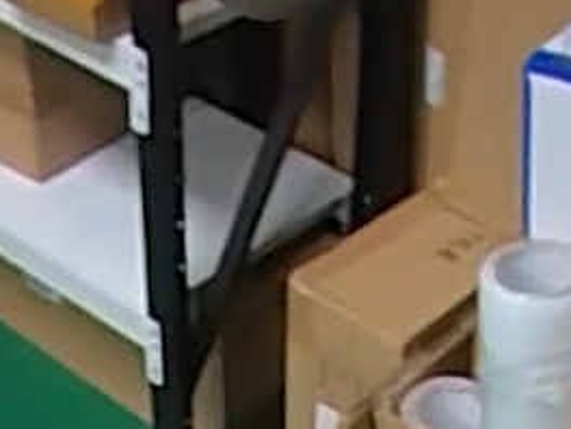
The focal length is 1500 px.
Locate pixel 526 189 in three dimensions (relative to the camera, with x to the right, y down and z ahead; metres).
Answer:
(0.233, -0.024, 1.456)

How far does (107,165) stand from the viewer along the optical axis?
2.040m

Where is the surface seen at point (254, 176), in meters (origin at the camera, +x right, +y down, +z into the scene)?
(-0.043, -0.051, 2.062)

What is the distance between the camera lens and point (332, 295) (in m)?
1.681

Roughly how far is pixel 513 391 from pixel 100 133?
0.826 metres

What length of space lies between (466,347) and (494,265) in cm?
22.1

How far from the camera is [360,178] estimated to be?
206.0 centimetres

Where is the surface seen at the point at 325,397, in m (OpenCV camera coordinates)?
(0.047, 0.214, 1.754)

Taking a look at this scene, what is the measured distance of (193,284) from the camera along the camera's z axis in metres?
1.922

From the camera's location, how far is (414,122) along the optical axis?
6.538 feet

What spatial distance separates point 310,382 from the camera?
68.87 inches

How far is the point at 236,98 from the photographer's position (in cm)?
196.2

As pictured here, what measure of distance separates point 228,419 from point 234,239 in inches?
9.94

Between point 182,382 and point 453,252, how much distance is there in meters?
0.499

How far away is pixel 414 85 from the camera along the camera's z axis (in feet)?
6.426

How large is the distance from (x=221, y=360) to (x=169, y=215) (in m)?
0.271

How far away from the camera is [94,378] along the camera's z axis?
7.511ft

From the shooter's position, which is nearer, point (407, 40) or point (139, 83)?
point (139, 83)

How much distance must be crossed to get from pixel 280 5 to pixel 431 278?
353 mm
